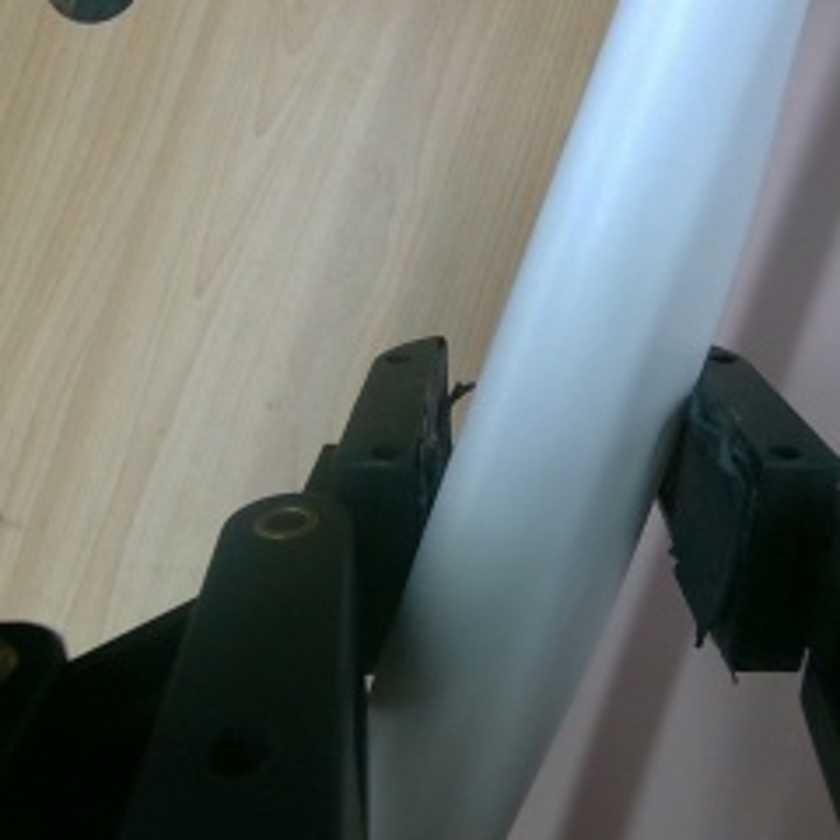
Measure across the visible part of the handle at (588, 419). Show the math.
Physical size ~ 2.5 cm
Endpoints: (481, 380), (668, 448)
Size in pixels = sqrt((668 - 481)**2 + (448 - 380)**2) = 199 px
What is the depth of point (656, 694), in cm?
21.9
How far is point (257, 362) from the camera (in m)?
0.332
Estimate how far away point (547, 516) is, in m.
0.085
